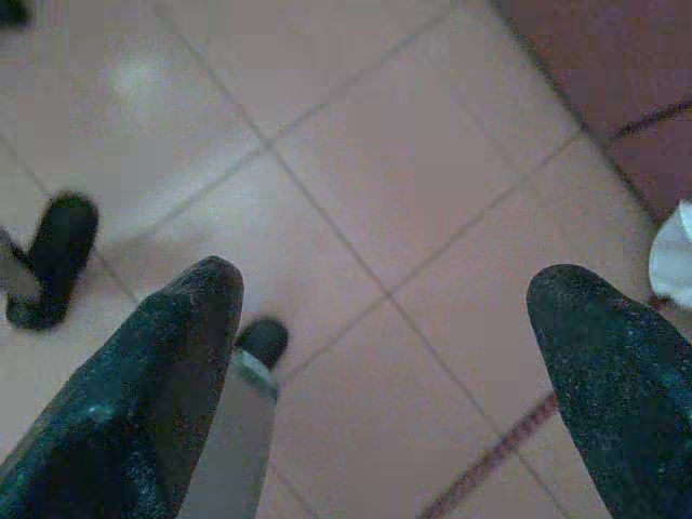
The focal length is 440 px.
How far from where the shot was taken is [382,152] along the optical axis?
679 millimetres

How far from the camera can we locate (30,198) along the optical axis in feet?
2.02

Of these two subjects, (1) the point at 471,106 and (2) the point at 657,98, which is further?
(1) the point at 471,106

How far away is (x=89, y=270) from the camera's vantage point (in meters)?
0.62

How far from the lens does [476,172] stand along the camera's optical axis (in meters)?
0.70

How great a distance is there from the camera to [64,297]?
616mm

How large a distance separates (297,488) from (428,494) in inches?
7.88

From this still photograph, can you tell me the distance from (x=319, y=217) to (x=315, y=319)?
15.3 centimetres

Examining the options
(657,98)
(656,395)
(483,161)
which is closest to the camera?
(656,395)

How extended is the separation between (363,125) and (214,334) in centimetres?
63.5

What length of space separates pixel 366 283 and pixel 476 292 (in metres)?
0.18

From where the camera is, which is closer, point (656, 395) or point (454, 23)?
point (656, 395)

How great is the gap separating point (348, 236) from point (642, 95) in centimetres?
44.6

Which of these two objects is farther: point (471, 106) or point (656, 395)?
point (471, 106)

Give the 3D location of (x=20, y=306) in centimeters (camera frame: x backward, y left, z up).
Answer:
(-59.0, 44.4, -7.3)

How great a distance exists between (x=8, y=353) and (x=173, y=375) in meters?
0.71

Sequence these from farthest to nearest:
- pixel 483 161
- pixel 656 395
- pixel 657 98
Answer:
1. pixel 483 161
2. pixel 657 98
3. pixel 656 395

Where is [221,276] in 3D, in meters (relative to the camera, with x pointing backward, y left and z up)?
(-0.090, 0.026, -0.005)

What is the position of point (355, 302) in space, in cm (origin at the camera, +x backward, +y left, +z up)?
(-66.4, -1.3, -7.4)

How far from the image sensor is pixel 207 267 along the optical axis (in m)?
0.09

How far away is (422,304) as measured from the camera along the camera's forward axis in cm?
67.6

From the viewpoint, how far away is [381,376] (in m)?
0.67

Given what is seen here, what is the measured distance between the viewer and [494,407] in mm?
681
